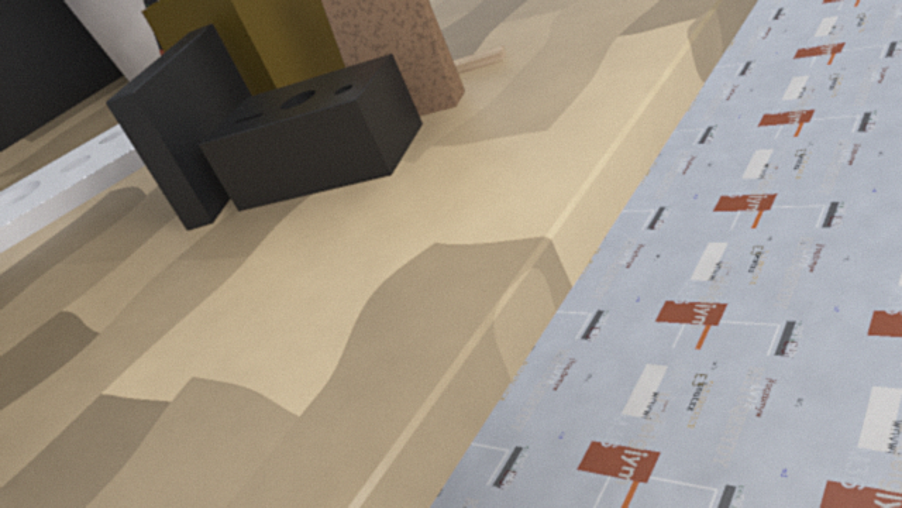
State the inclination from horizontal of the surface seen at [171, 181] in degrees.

90

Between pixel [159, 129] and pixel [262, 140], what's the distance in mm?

60

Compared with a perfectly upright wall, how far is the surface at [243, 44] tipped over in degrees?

0

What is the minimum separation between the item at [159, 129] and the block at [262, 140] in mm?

15

